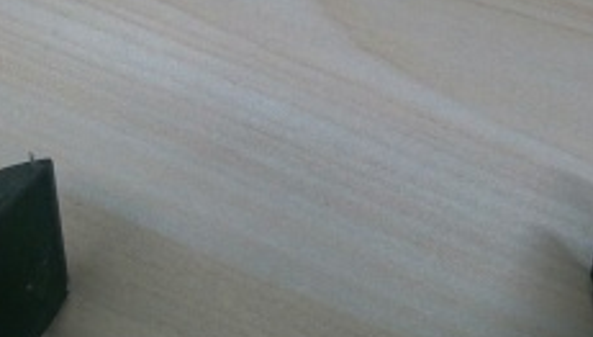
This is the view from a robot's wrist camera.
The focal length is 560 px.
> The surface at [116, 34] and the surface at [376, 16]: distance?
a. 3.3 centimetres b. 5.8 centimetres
b.
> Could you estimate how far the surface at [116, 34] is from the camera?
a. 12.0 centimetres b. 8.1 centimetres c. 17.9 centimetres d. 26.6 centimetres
a.
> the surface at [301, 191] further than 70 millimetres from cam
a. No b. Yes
b.
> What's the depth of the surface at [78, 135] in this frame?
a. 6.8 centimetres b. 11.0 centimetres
b.
